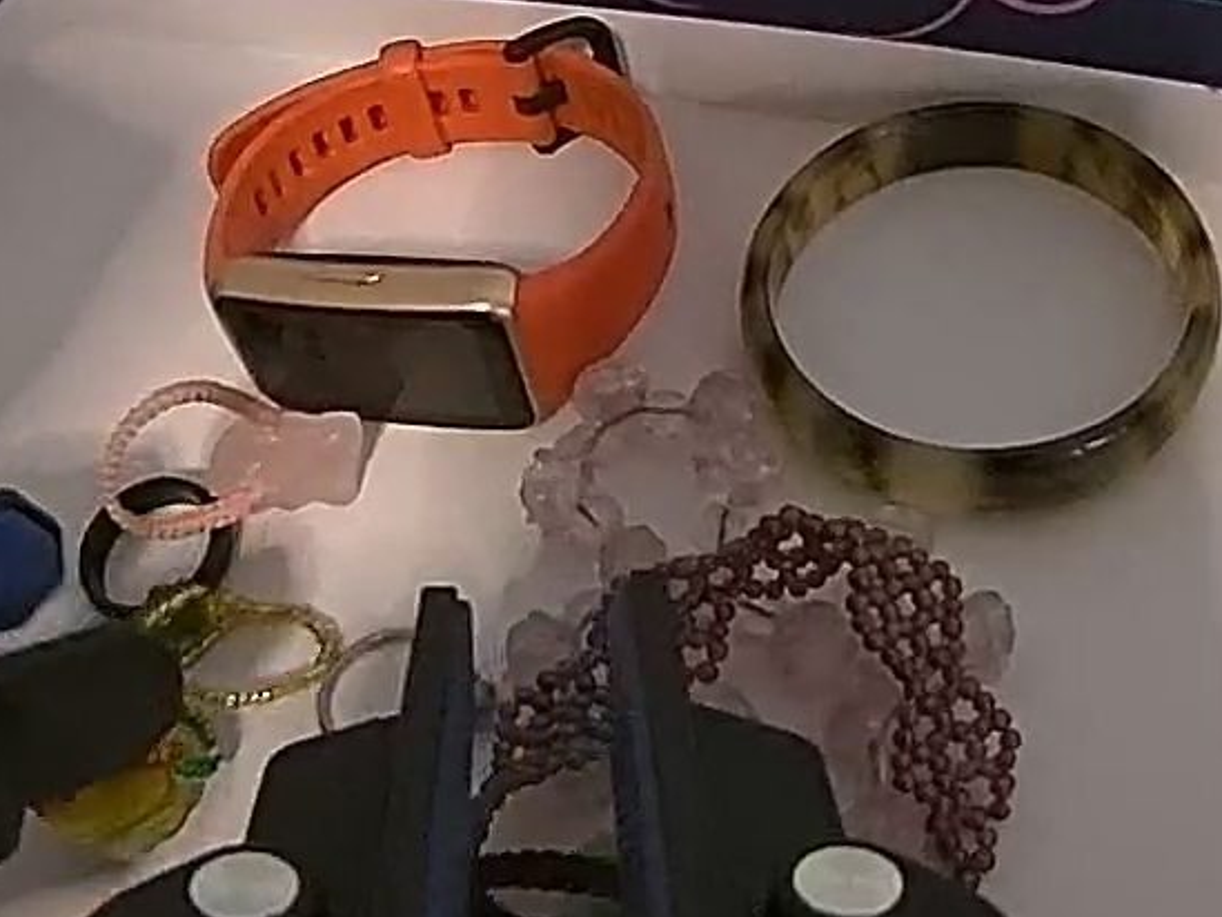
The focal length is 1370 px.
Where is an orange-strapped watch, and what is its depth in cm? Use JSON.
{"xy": [439, 343], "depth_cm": 16.5}
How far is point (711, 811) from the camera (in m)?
0.089
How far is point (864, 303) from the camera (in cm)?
17.4
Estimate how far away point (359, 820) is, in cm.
9.0
